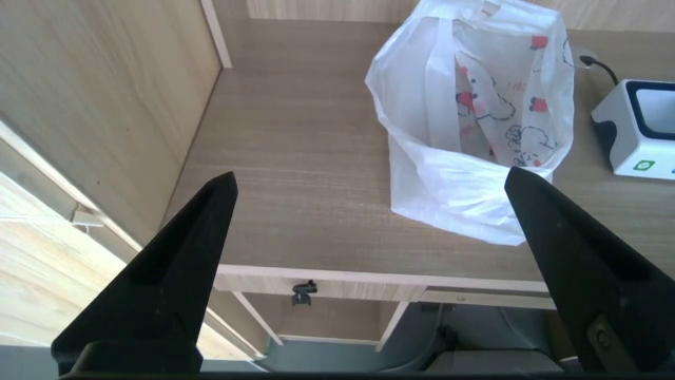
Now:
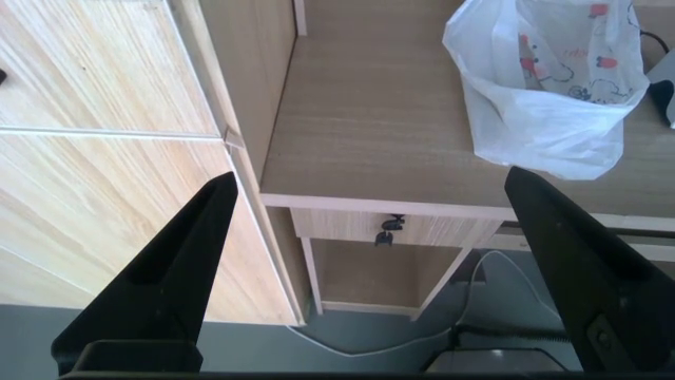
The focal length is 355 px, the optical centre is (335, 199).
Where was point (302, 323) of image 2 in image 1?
[260, 356]
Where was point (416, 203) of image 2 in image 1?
[322, 270]
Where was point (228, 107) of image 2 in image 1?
[67, 186]
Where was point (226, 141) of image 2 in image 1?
[74, 222]
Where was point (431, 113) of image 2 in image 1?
[354, 159]
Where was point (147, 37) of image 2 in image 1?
out of view
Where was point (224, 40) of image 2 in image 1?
[43, 116]
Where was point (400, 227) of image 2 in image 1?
[314, 290]
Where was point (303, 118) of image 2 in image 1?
[212, 167]
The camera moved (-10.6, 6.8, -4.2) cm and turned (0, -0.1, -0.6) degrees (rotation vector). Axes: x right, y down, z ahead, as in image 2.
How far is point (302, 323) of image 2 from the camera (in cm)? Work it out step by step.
Same point in image 1: (260, 356)
Lens distortion: small
Corrected for the turn = (260, 356) rotated by (0, 0.1, 0.6) degrees = (259, 355)
Disparity in x = 259 - 302 = -43 px
Pixels from centre = 259 - 335 = -76 px
Depth = (focal length * move right - pixels from centre * move ahead) / disparity = (355 * (-10.6) - (-76) * (-4.2)) / (-43) = (-3763 - 319.2) / (-43) = -4082.2 / (-43) = 94.9 cm
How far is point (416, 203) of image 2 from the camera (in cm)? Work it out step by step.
Same point in image 1: (322, 270)
Lens distortion: small
Corrected for the turn = (322, 270) rotated by (0, 0.1, 0.6) degrees = (322, 270)
Disparity in x = 322 - 416 = -94 px
Pixels from centre = 322 - 335 = -13 px
Depth = (focal length * move right - pixels from centre * move ahead) / disparity = (355 * (-10.6) - (-13) * (-4.2)) / (-94) = (-3763 - 54.6) / (-94) = -3817.6 / (-94) = 40.6 cm
